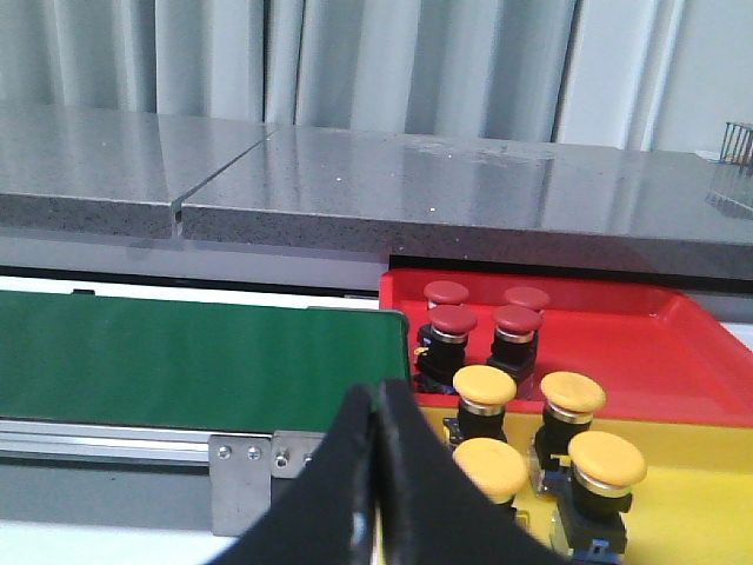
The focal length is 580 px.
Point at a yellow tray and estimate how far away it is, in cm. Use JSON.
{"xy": [691, 514], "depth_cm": 36.4}
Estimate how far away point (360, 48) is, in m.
1.189
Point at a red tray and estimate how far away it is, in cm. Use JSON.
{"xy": [665, 361], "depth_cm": 54.2}
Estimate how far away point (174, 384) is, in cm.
34.5
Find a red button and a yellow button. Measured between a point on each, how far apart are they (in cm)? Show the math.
Red button: pixel (455, 320), depth ≈ 42.7 cm
Yellow button: pixel (487, 459), depth ≈ 29.5 cm
Difference in the image plane ≈ 5.8 cm
Depth difference = 42.7 - 29.5 = 13.2 cm
Distance = sqrt(difference in the image plane^2 + depth difference^2) = sqrt(5.8^2 + 13.2^2) = 14.4 cm
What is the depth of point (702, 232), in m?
0.620
